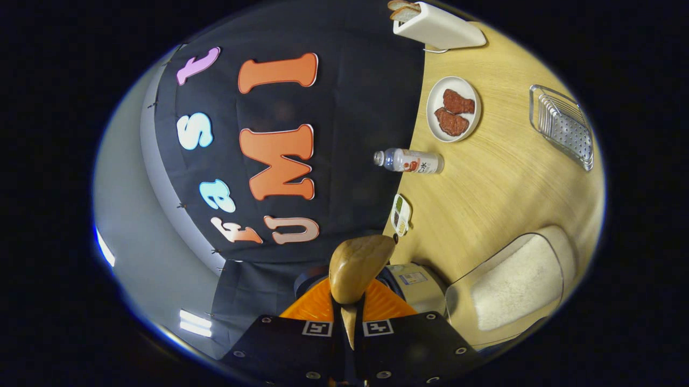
(1) Guess how far the wooden spoon at column 356, row 269 is from the lens. Answer "n/a" if you can't see it.
Solution: It's 8.8 centimeters away.
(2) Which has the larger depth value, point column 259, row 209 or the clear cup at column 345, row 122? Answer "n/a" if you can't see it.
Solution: n/a
(3) What's the distance to point column 327, row 287 from the camera position?
Solution: I'd say 10.9 centimeters.
(4) What's the range from the camera to point column 270, row 128?
Solution: Its depth is about 55.5 centimeters.
